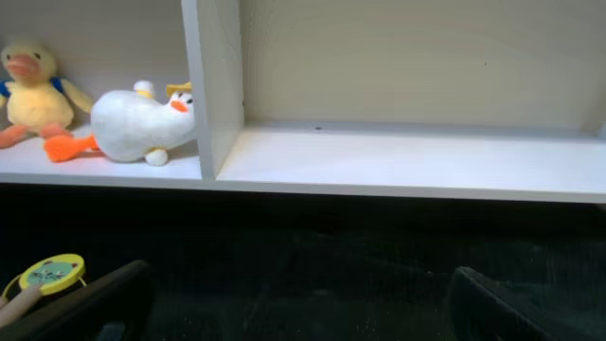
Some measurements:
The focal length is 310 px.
the white plush at <142, 125> L/R of the fingertips: Left.
forward gap from the fingertips along the approach axis to the white plush at <142, 125>: 23cm.
